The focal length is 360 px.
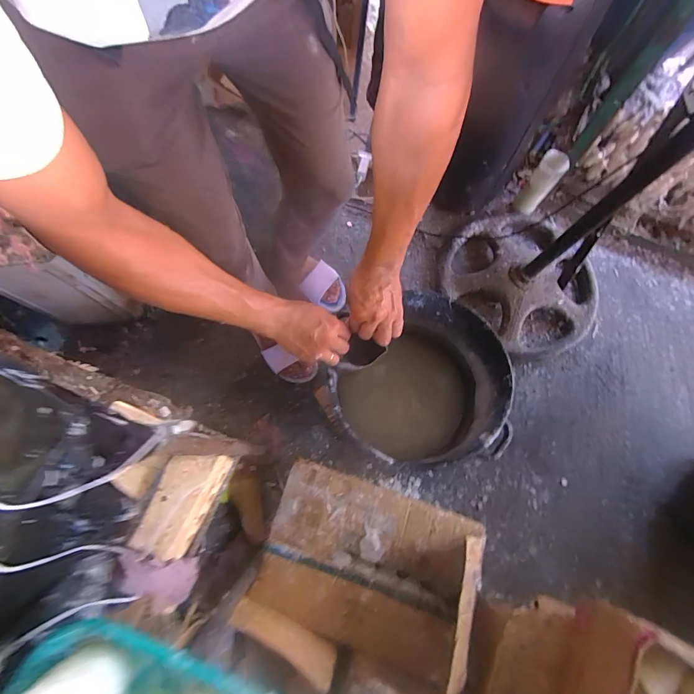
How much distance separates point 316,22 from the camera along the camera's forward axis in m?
0.480

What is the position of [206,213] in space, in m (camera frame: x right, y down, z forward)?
(-0.210, -0.199, 0.542)

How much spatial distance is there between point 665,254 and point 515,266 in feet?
1.795

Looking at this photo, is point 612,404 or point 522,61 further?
point 612,404

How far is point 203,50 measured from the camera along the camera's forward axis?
0.487 metres

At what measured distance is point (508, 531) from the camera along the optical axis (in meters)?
0.915

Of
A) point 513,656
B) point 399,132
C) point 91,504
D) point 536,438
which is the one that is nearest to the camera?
point 91,504

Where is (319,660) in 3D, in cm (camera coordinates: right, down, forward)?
(-5.2, 60.3, 70.0)

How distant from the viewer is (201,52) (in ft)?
1.608

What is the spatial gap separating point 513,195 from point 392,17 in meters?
1.084

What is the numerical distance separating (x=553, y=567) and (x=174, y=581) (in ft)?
2.813

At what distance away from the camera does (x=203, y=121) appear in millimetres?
512

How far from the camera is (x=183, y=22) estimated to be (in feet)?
0.929

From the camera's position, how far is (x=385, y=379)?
105.8 cm

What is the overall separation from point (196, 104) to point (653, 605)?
1.388m

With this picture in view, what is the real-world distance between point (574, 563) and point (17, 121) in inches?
48.62

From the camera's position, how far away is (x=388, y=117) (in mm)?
382

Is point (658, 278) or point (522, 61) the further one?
point (658, 278)

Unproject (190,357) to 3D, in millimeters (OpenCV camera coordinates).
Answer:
(-474, 31, 1104)

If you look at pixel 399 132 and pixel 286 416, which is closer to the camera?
pixel 399 132

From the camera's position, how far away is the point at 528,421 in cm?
100.4

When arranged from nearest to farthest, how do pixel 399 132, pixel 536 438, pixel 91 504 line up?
pixel 91 504 < pixel 399 132 < pixel 536 438

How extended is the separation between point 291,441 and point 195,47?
2.734ft
